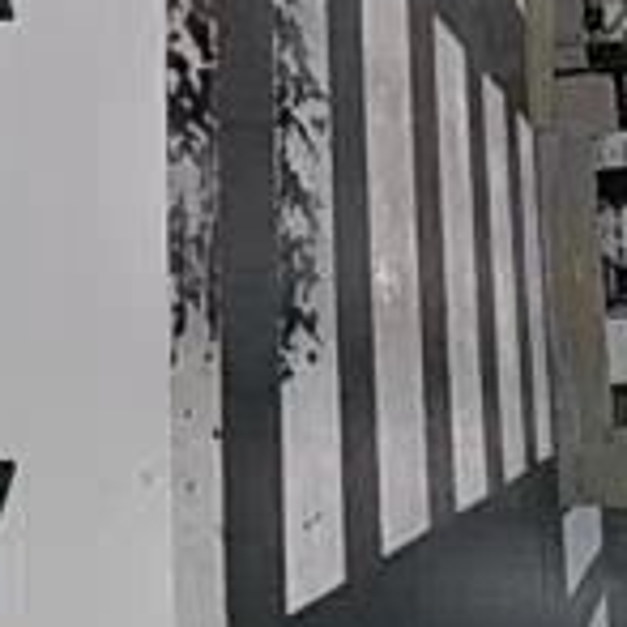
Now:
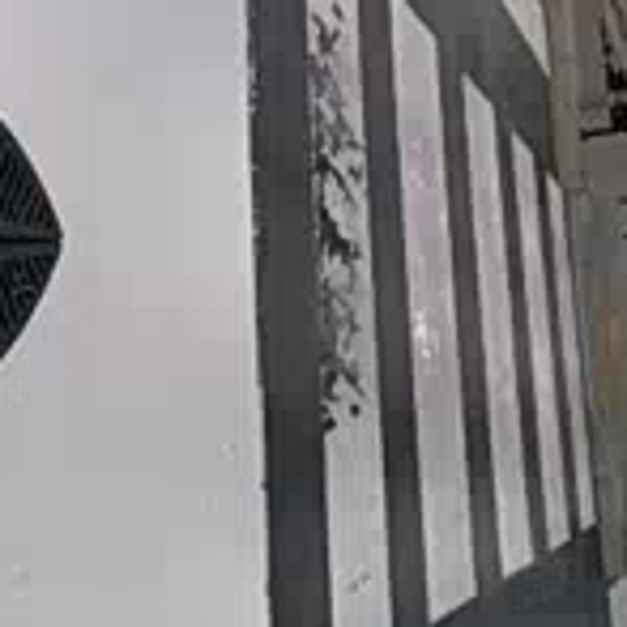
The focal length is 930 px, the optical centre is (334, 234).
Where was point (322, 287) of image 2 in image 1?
[281, 240]
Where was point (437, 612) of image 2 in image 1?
[389, 545]
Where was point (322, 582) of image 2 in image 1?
[275, 523]
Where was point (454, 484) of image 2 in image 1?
[411, 423]
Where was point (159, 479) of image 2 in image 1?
[65, 520]
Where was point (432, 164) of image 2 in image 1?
[399, 110]
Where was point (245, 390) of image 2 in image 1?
[154, 422]
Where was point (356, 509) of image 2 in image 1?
[311, 452]
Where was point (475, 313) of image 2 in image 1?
[438, 257]
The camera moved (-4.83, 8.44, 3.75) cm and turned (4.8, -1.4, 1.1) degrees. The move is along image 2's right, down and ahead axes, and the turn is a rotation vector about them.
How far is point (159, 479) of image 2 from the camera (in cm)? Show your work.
Same point in image 1: (65, 520)
Lens distortion: small
With the camera's turn undone = (65, 520) rotated by (-4.8, 1.4, -1.1) degrees = (88, 611)
Parallax in y = 611 − 479 = 132 px
Pixels from centre = 611 − 234 = 377 px
Depth = (focal length × move down − pixels from centre × move ahead) ÷ parallax = (930 × 8.44 − 377 × 3.75) ÷ 132 = (7849.2 − 1413.75) ÷ 132 = 6435.45 ÷ 132 = 48.8 cm
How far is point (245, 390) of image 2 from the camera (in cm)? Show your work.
Same point in image 1: (154, 422)
Lens distortion: small
With the camera's turn undone = (154, 422) rotated by (-4.8, 1.4, -1.1) degrees = (178, 507)
Parallax in y = 507 − 390 = 117 px
Pixels from centre = 507 − 234 = 273 px
Depth = (focal length × move down − pixels from centre × move ahead) ÷ parallax = (930 × 8.44 − 273 × 3.75) ÷ 117 = (7849.2 − 1023.75) ÷ 117 = 6825.45 ÷ 117 = 58.3 cm
